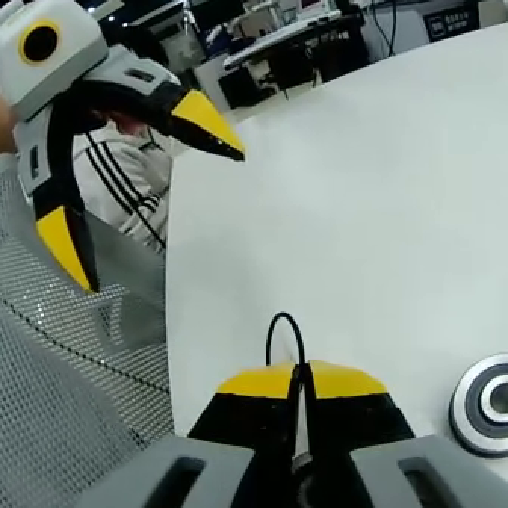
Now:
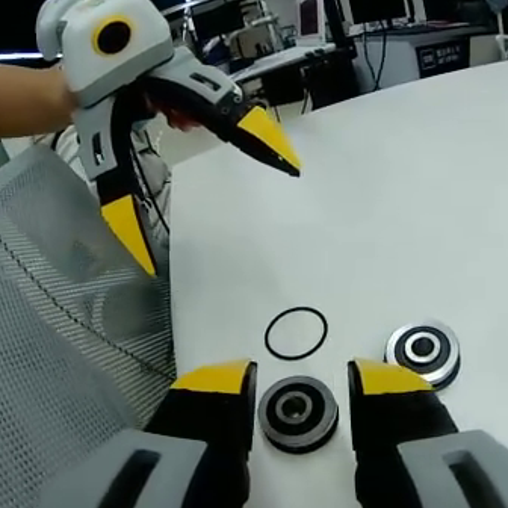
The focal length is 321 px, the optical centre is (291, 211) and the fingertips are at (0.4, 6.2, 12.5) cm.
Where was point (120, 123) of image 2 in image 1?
[56, 132]
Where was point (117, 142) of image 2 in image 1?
[52, 153]
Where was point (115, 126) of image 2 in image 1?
[52, 136]
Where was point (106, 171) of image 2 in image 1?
[41, 184]
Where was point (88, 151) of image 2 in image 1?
[26, 166]
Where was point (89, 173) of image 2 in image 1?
[27, 188]
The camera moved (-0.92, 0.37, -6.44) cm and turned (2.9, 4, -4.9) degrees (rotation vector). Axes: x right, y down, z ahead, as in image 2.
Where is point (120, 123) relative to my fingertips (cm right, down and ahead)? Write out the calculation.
Same point in image 1: (56, 132)
Lens distortion: too large to triangulate
Depth by eye ≈ 19.1 cm
Right of the camera ≈ -11.7 cm
Down from the camera ≈ -6.0 cm
From the fingertips = (right, down, depth) - fingertips = (-11.7, -6.0, 19.1) - (0.4, 6.2, 12.5) = (-12.1, -12.2, 6.6) cm
Between the fingers? no
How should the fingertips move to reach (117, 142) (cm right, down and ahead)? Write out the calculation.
Same point in image 1: (52, 153)
Lens distortion: too large to triangulate
Depth by eye ≈ 18.1 cm
Right of the camera ≈ -11.2 cm
Down from the camera ≈ -4.4 cm
From the fingertips = (right, down, depth) - fingertips = (-11.2, -4.4, 18.1) - (0.4, 6.2, 12.5) = (-11.6, -10.6, 5.6) cm
Between the fingers? no
